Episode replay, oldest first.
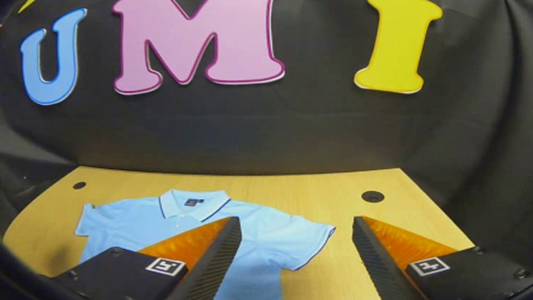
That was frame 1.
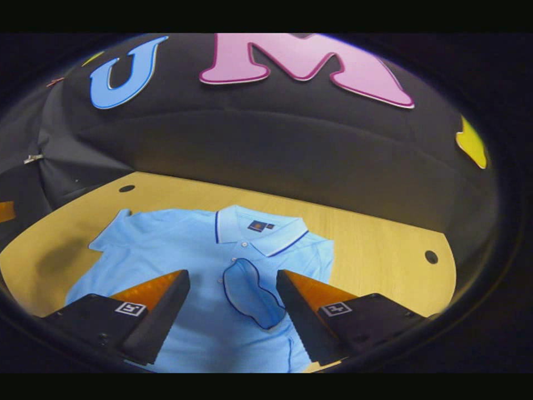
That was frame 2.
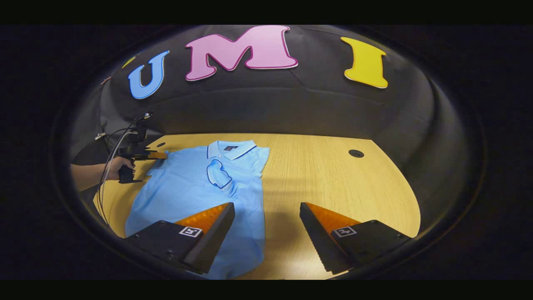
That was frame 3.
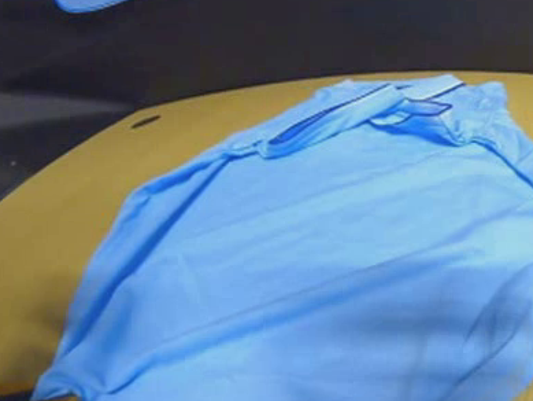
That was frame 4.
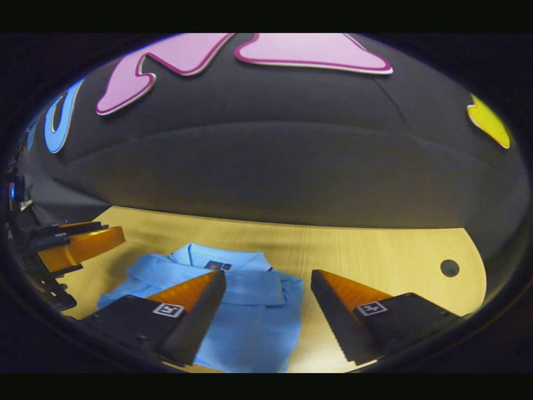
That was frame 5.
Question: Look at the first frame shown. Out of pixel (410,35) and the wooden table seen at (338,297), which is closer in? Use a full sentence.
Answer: Of pixel (410,35) and the wooden table seen at (338,297), the lower depth value goes to the wooden table seen at (338,297).

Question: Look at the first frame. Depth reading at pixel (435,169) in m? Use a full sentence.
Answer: From the lens, pixel (435,169) is about 0.517 m away.

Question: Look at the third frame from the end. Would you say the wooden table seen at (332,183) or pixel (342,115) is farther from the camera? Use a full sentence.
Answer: Of the pair the wooden table seen at (332,183) and pixel (342,115), the one farther out is pixel (342,115).

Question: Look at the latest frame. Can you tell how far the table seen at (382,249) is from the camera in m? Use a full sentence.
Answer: Seen from the camera, the table seen at (382,249) lies at a depth of 0.250 m.

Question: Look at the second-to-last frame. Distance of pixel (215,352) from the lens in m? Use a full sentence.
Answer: Pixel (215,352) sits 0.209 m from the camera.

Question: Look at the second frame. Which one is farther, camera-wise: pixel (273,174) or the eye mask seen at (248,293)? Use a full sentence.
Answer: Depth comparison of pixel (273,174) and the eye mask seen at (248,293): the farther is pixel (273,174).

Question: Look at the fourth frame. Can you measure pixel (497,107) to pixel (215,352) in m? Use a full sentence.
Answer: The straight-line distance between pixel (497,107) and pixel (215,352) is 0.406 m.

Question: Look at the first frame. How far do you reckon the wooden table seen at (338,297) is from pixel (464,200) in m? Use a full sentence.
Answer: The Euclidean distance from the wooden table seen at (338,297) to pixel (464,200) measures 0.636 m.

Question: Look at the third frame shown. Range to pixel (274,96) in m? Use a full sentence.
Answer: Pixel (274,96) sits 0.376 m from the camera.

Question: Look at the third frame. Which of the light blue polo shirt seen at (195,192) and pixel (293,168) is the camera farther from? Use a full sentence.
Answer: Of the light blue polo shirt seen at (195,192) and pixel (293,168), the camera is farther from pixel (293,168).

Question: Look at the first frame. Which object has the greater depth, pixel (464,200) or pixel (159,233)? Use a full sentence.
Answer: Of pixel (464,200) and pixel (159,233), the one sitting further away is pixel (464,200).

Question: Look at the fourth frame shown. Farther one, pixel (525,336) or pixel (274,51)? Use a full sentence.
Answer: Between pixel (525,336) and pixel (274,51), the one lying at greater depth is pixel (274,51).

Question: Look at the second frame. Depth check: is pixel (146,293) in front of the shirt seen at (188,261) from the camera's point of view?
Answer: Yes.

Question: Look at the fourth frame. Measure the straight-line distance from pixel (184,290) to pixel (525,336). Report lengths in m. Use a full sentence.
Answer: The real-world distance between pixel (184,290) and pixel (525,336) is approximately 0.208 m.

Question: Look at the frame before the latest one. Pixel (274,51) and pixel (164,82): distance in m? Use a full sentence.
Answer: A straight line from pixel (274,51) to pixel (164,82) would be 0.279 m long.

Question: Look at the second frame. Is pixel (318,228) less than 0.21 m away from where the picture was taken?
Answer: No.

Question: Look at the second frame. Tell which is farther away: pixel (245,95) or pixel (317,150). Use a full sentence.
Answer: Of pixel (245,95) and pixel (317,150), the one sitting further away is pixel (317,150).

